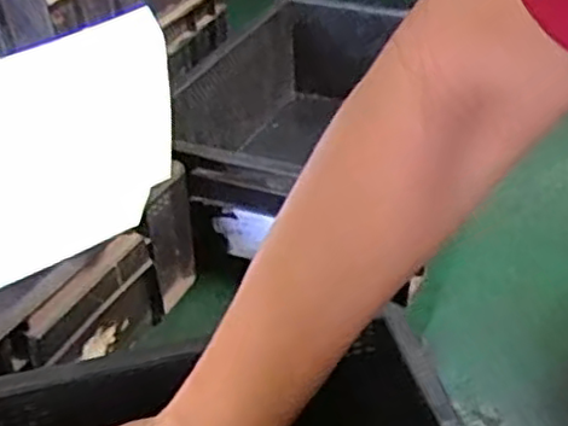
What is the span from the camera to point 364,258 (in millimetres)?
320

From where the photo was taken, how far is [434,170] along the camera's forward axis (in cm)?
30.0

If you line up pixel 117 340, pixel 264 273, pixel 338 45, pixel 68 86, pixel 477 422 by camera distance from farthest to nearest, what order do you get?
pixel 338 45 > pixel 68 86 > pixel 117 340 > pixel 477 422 > pixel 264 273

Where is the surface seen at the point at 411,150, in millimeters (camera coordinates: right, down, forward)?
(49, -24, 295)

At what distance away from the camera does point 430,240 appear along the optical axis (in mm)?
324

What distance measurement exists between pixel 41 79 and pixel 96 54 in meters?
0.048

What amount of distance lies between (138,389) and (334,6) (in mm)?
520

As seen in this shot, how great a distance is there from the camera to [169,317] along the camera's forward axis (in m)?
0.597

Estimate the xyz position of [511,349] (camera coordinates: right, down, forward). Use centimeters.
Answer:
(17.6, 10.5, 60.0)

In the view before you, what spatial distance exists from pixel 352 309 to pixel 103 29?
369 mm

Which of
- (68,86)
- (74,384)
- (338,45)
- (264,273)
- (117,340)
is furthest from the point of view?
(338,45)

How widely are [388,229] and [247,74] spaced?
51.4cm

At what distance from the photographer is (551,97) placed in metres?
0.281

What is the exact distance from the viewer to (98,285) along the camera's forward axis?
0.501m

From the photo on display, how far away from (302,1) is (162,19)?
15.5 cm

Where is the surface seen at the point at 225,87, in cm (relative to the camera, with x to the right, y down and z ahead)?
(-5.9, -12.7, 78.5)

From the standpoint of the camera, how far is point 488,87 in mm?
278

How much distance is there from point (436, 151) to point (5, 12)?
468 millimetres

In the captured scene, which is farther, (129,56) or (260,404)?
(129,56)

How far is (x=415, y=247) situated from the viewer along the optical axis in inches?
12.67

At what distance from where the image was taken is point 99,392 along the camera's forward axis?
1.388 feet

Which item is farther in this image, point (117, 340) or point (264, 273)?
point (117, 340)

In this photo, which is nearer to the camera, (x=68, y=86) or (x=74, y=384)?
(x=74, y=384)
